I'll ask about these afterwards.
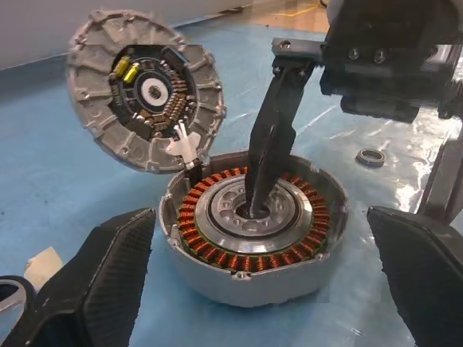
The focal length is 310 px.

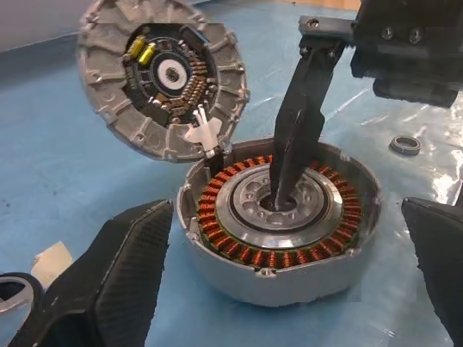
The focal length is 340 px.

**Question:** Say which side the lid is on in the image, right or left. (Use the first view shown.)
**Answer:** left

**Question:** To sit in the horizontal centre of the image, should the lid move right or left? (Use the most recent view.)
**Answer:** right

